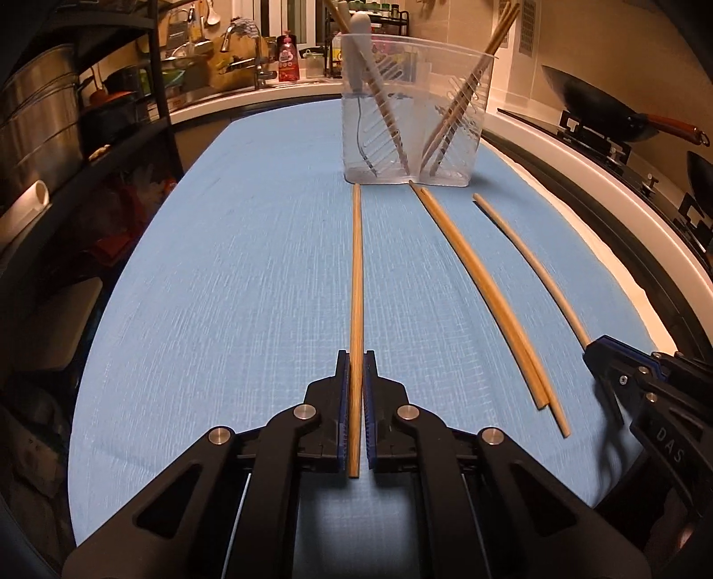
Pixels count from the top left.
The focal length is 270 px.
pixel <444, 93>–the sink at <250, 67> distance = 1.178 m
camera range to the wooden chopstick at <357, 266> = 0.178 m
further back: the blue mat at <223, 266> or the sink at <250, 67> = the sink
